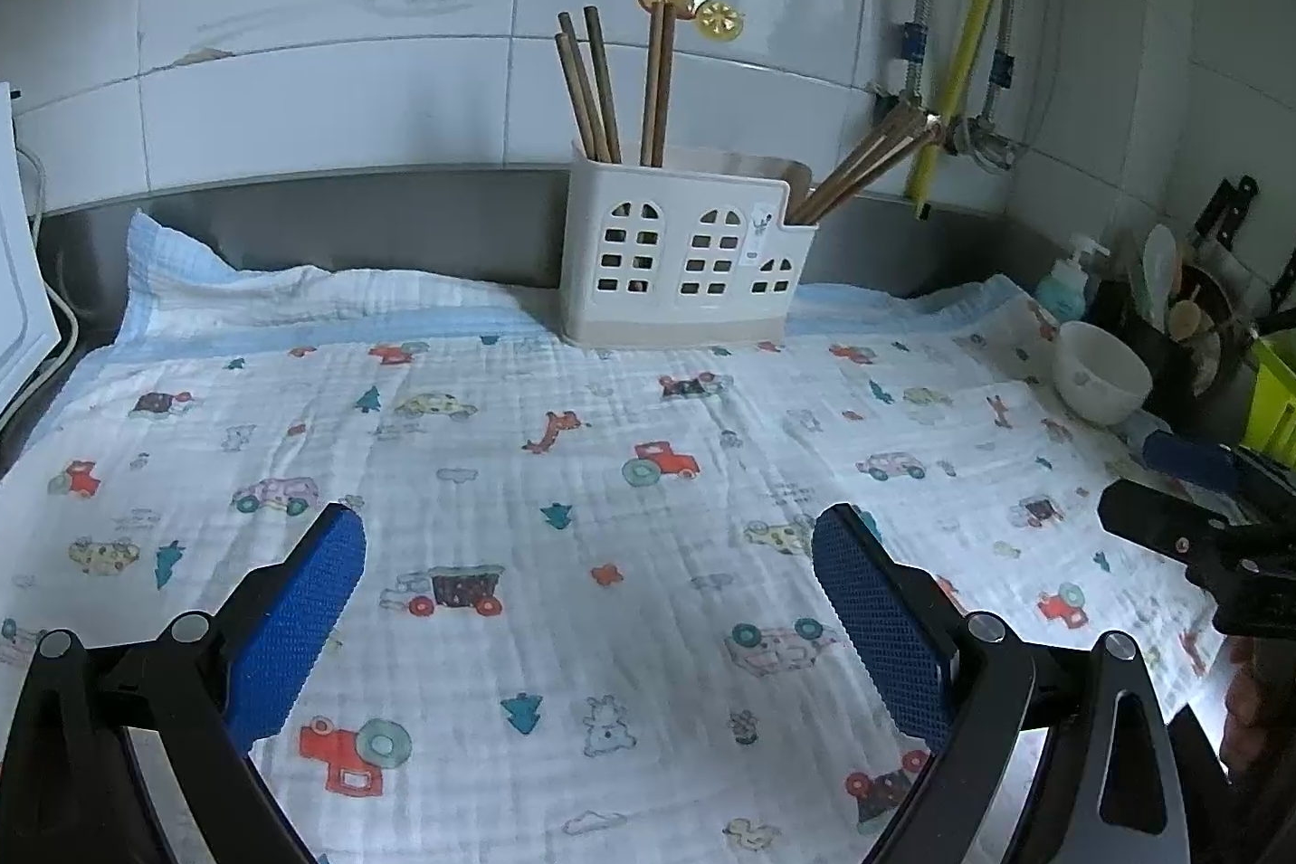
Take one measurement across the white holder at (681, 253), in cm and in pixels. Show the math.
True size ≈ 15.3 cm
Edges: (685, 346), (692, 150)
Size in pixels = sqrt((692 - 685)^2 + (346 - 150)^2) = 196 px
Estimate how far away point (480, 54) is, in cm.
39.2
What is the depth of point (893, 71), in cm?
46.3
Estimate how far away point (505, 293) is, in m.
0.451
